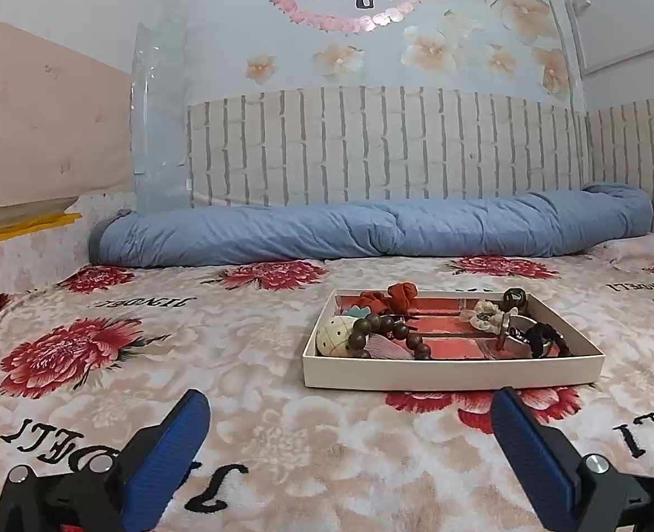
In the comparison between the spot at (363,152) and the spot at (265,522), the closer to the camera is the spot at (265,522).
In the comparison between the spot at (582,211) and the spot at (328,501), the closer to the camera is the spot at (328,501).
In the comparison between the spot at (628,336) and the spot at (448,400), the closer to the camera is the spot at (448,400).
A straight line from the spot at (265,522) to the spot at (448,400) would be 0.20 m long.
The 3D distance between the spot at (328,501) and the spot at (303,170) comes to 1.28 m.
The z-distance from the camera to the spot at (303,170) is 1.34 m.
